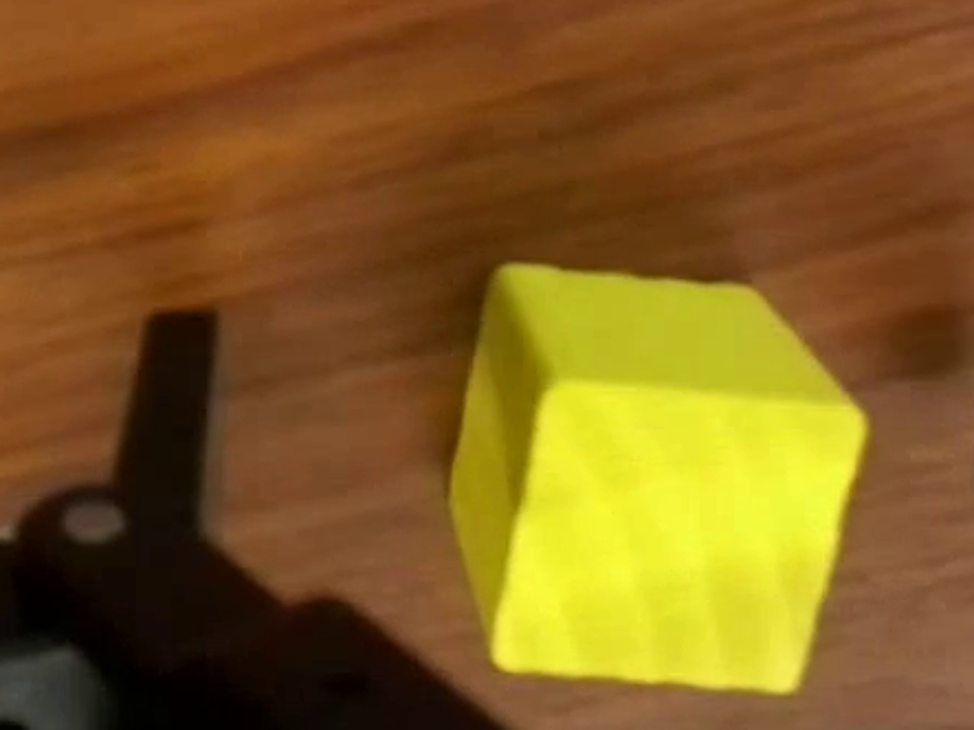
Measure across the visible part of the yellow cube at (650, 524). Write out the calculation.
True size ~ 3.8 cm
Opposite edges: (636, 681), (674, 282)
Apparent size = sqrt((674 - 636)**2 + (681 - 282)**2) = 401 px
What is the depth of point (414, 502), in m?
0.168
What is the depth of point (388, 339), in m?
0.163
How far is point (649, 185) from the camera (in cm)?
15.9
